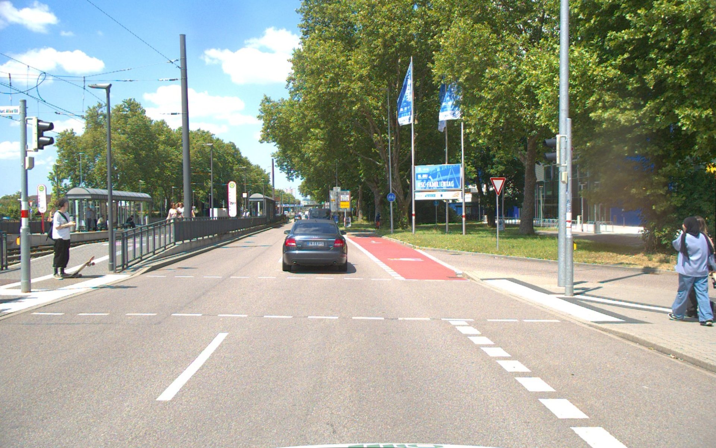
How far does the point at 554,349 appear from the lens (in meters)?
7.10

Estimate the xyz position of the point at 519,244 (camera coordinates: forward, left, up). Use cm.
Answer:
(2645, -684, -101)

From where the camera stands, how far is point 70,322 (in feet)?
27.8

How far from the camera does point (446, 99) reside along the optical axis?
38285 millimetres

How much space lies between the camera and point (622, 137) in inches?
865

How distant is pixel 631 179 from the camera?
72.2 feet

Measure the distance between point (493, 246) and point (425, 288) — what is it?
14021mm

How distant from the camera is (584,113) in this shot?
876 inches

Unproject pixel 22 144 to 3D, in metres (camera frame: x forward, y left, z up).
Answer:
(11.43, 6.49, 1.37)

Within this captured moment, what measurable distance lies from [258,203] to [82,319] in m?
57.1

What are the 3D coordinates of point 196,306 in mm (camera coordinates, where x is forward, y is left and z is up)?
(9913, 2753, -1355)

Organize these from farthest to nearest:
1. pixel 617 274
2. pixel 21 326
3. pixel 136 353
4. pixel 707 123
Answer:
pixel 707 123 > pixel 617 274 > pixel 21 326 > pixel 136 353

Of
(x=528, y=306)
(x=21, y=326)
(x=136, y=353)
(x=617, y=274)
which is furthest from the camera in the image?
(x=617, y=274)

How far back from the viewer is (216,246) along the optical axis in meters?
27.2

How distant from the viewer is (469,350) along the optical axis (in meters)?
7.06

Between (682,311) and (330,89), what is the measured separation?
104ft

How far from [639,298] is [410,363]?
25.3 feet

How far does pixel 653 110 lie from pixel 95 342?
1893 cm

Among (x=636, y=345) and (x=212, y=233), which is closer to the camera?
(x=636, y=345)

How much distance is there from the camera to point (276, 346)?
23.0 ft

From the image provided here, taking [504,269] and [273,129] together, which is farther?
[273,129]

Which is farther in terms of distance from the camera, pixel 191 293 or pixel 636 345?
pixel 191 293

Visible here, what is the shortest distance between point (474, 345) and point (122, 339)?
4320mm
